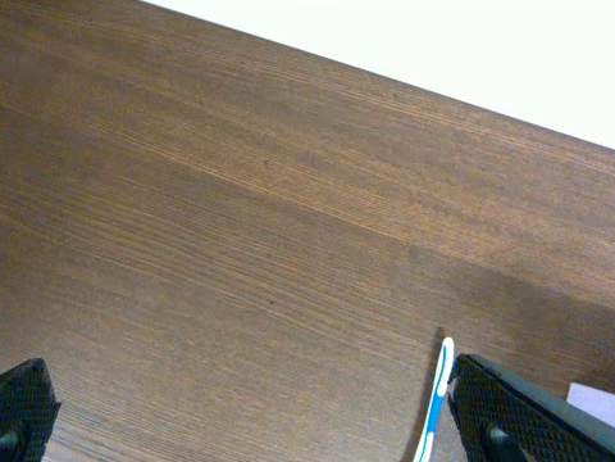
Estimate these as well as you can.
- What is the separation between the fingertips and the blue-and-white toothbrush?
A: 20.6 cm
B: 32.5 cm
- B
